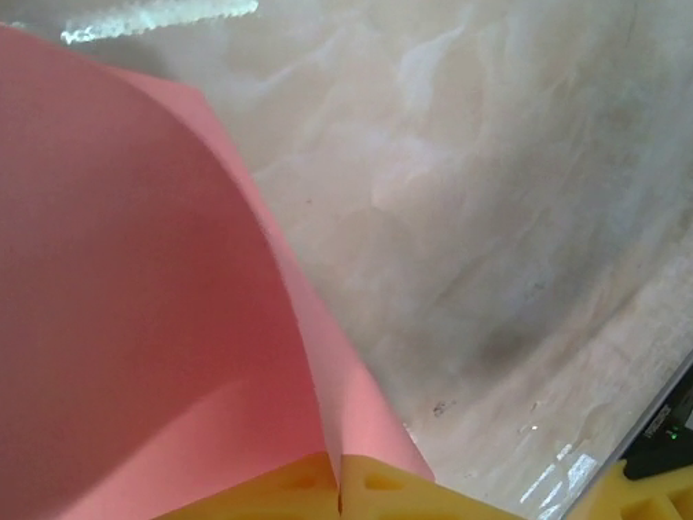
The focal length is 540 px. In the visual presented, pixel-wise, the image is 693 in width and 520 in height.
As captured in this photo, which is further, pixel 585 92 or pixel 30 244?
pixel 585 92

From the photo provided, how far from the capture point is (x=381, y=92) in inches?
4.36

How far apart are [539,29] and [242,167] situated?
94mm

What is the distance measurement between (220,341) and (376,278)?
43mm

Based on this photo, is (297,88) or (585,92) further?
(585,92)

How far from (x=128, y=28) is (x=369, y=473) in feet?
0.236

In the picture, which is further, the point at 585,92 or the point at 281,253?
the point at 585,92

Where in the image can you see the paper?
(85, 306)

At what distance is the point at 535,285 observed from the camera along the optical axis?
194mm

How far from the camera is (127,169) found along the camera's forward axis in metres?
0.079

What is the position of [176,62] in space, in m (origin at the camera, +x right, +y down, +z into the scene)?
(-0.025, -0.029, 0.080)

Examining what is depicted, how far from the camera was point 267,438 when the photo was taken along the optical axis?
0.383ft

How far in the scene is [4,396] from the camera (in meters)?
0.077

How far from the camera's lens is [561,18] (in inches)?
5.82

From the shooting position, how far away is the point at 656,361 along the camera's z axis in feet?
1.242

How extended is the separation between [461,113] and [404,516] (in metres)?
0.094

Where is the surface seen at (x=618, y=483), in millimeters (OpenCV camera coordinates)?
(64, 53, 126)

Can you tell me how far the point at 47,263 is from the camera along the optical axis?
0.247ft
